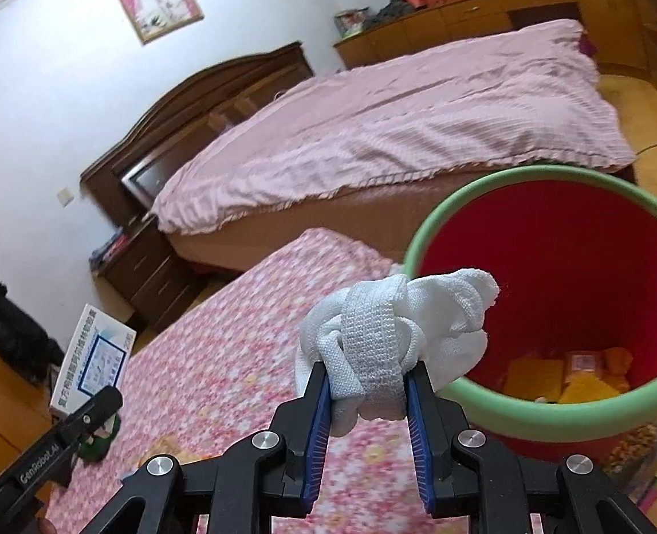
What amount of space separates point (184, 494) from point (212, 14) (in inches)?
120.38

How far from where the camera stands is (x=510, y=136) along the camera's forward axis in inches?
21.84

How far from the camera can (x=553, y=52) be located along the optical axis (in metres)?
0.798

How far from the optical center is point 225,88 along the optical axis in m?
2.304

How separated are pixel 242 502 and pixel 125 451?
378mm

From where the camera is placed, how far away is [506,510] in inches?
1.96

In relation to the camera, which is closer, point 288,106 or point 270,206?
point 270,206

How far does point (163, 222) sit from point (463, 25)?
2639 mm

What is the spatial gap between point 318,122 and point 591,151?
3.919 feet

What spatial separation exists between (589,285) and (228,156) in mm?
1761

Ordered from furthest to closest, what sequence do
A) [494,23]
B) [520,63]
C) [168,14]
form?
1. [494,23]
2. [168,14]
3. [520,63]

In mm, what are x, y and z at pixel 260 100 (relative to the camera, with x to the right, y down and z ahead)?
(-542, -1251, 2445)

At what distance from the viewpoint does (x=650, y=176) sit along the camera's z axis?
90.8 centimetres

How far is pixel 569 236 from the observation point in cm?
28.5

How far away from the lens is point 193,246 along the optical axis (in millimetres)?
1632

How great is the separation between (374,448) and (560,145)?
1.870ft

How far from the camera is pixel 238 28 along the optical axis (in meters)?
2.343

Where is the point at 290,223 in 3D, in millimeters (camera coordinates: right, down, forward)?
(-113, -127, 1042)

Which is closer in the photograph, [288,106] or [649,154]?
[649,154]

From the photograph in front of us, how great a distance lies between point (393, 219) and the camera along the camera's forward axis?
0.787 m

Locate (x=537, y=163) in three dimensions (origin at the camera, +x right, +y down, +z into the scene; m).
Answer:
(0.356, -0.185, 0.519)

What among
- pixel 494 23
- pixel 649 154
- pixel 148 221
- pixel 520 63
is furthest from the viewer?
pixel 494 23

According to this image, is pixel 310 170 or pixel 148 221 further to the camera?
pixel 148 221
